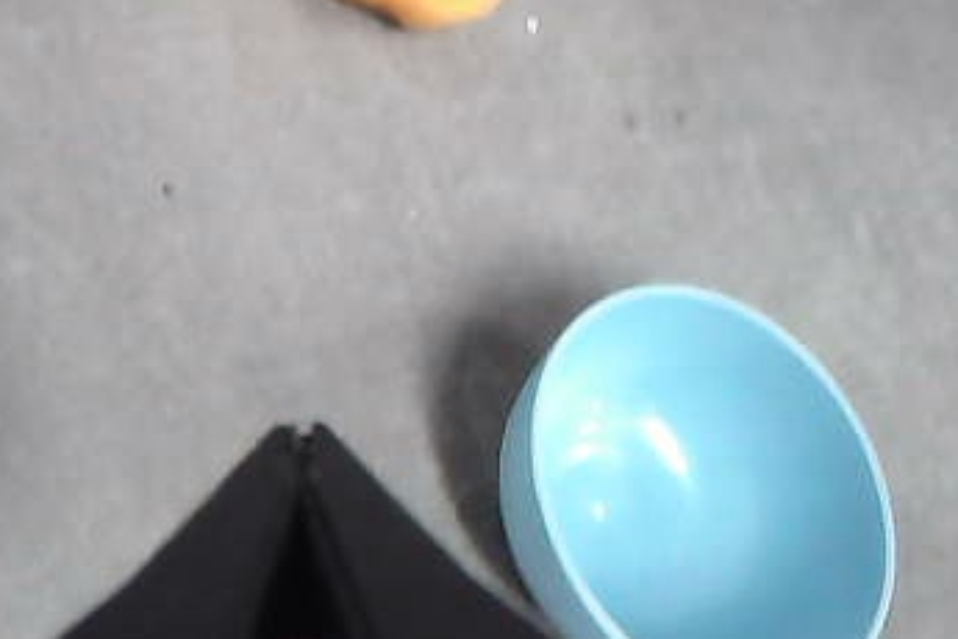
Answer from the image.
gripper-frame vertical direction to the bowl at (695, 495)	down
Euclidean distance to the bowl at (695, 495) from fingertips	0.318 meters
